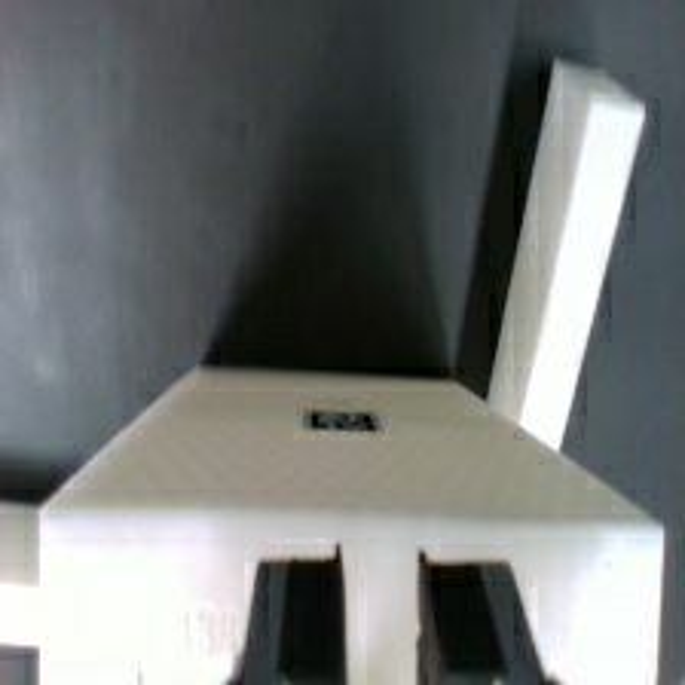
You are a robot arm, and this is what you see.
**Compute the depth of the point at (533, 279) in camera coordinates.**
0.197m

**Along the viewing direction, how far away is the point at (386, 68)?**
0.186m

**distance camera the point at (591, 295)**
0.185m

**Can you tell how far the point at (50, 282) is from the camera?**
0.203m

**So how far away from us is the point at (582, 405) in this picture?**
0.237m

